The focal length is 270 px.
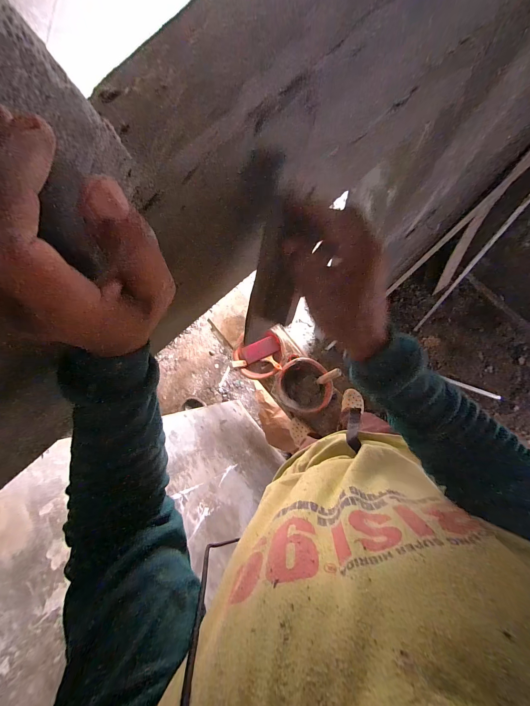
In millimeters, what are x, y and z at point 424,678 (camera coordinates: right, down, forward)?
(82, 168, 138)

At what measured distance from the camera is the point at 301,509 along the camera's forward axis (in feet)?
0.990

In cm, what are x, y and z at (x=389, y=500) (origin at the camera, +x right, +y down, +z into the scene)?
(13.1, 15.5, 28.2)

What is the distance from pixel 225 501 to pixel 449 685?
0.986 meters

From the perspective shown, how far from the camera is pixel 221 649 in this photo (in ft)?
0.627

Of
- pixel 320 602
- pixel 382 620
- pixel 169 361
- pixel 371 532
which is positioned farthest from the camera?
pixel 169 361

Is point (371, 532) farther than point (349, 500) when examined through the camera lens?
No

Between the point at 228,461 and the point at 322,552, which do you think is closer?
the point at 322,552

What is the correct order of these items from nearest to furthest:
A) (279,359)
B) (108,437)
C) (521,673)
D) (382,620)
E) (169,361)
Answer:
(521,673)
(382,620)
(108,437)
(279,359)
(169,361)

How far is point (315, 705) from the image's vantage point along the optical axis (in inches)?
5.70

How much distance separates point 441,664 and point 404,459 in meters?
0.299

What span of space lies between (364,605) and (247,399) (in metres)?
2.073

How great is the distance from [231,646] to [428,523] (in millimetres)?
181

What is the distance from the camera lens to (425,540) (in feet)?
0.696

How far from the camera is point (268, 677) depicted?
0.533 ft

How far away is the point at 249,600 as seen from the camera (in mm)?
215

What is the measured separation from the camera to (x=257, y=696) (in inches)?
6.17

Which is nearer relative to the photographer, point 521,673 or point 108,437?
point 521,673

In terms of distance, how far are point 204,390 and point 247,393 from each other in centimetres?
36.7

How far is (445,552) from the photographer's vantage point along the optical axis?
0.647 ft

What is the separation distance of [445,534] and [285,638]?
0.143m

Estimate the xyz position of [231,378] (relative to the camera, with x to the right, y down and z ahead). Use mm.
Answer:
(-281, 217, 2275)

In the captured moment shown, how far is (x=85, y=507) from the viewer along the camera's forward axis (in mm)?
259
